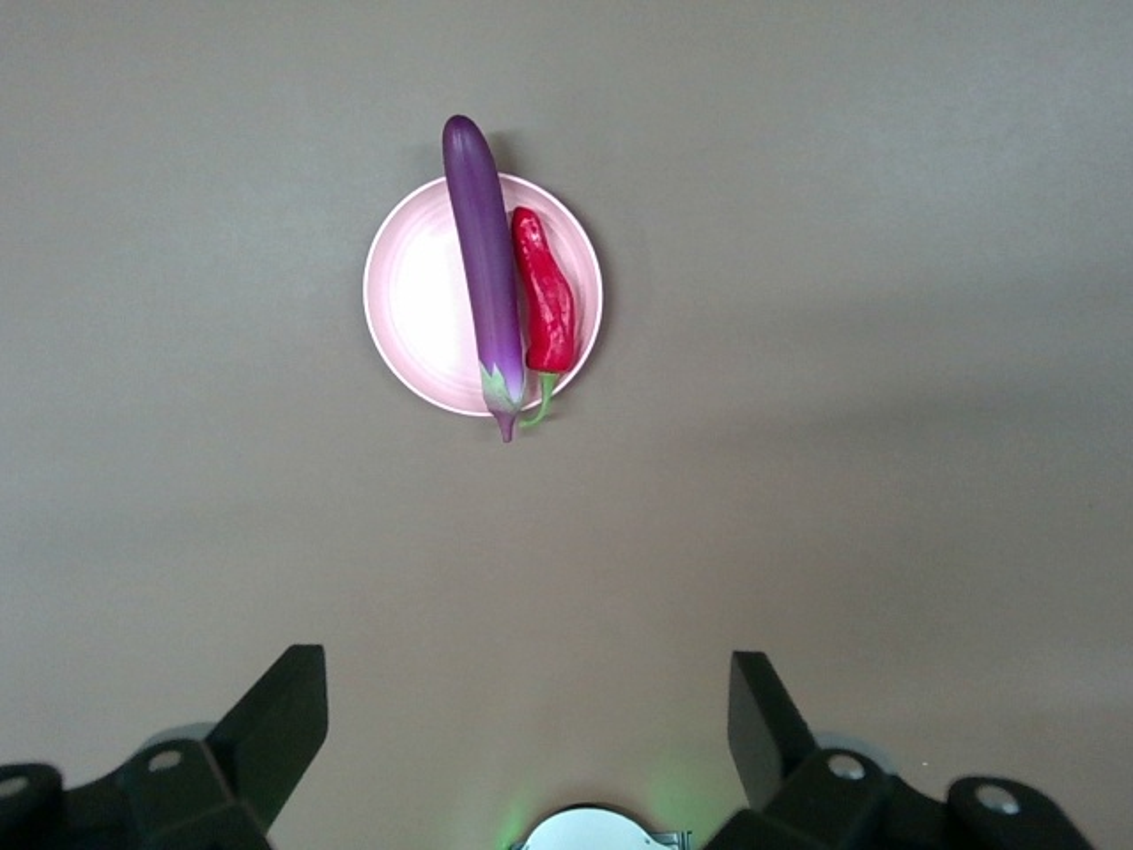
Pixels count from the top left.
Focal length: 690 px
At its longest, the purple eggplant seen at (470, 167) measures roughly 0.230 m.
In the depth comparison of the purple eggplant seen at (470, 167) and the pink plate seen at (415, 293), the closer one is the purple eggplant.
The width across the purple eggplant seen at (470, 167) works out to 0.037 m.
